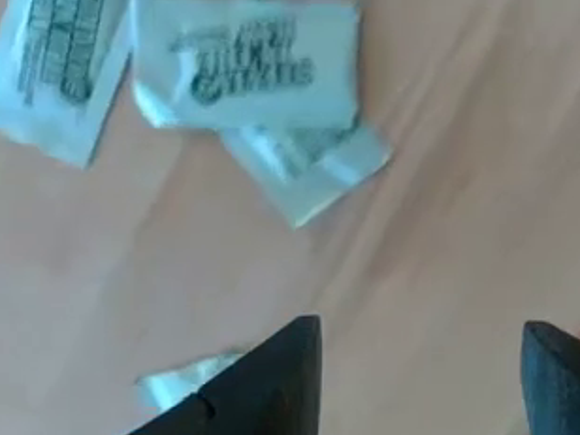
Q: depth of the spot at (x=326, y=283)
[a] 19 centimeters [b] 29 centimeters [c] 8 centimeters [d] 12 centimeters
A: [a]
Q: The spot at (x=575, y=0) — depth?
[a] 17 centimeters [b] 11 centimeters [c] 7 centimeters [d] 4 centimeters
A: [a]
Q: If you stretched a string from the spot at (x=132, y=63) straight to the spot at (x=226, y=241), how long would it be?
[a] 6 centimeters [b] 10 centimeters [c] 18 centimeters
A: [a]
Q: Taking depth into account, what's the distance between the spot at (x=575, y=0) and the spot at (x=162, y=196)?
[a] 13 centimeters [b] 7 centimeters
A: [a]
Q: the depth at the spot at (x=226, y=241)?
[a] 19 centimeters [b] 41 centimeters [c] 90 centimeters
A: [a]
